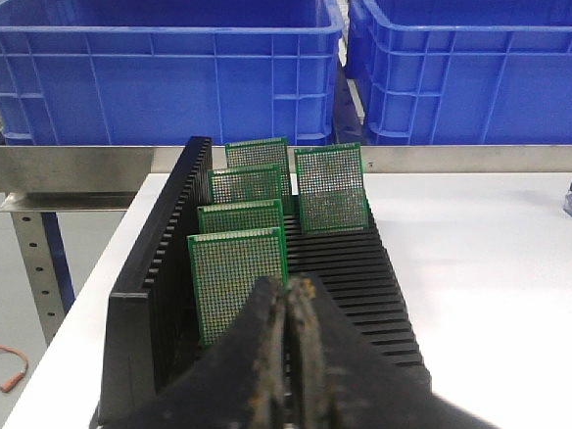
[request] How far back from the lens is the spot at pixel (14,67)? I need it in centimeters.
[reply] approx. 53.5 cm
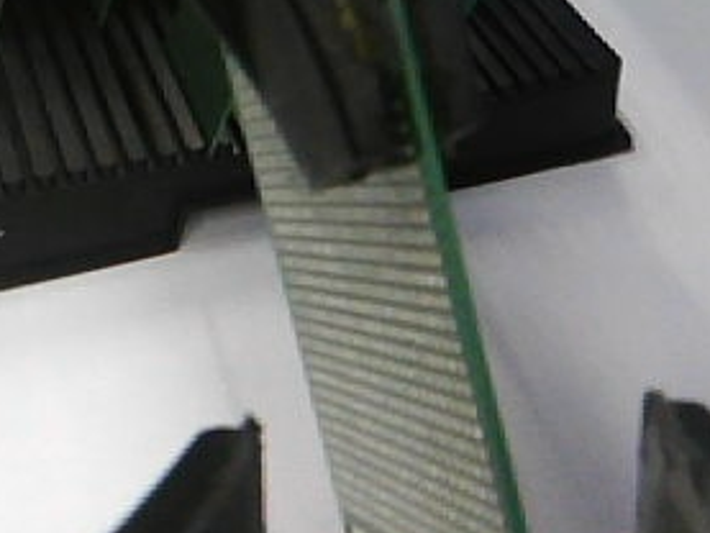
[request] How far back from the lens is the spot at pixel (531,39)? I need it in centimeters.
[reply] approx. 45.9 cm
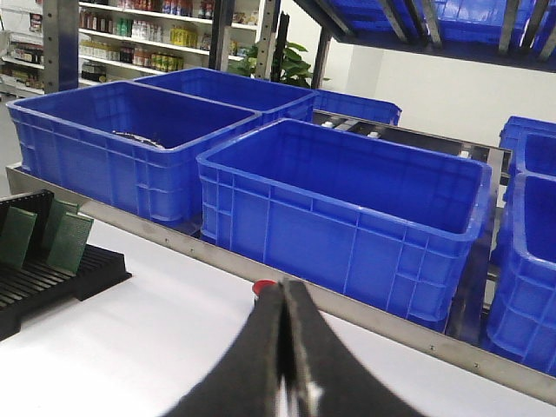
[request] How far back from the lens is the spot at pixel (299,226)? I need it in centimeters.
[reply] approx. 63.1 cm
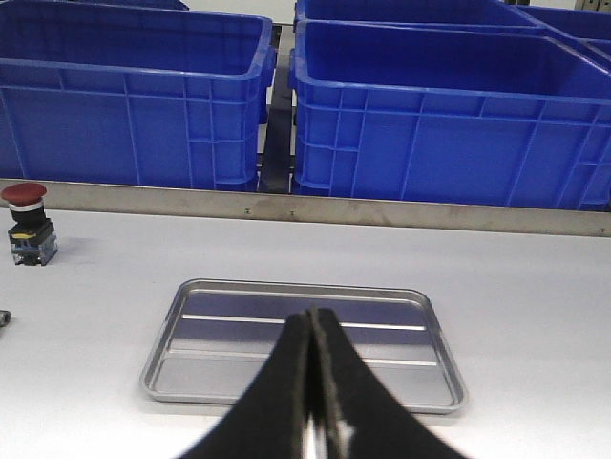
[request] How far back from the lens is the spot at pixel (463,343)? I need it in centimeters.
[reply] approx. 41.0 cm
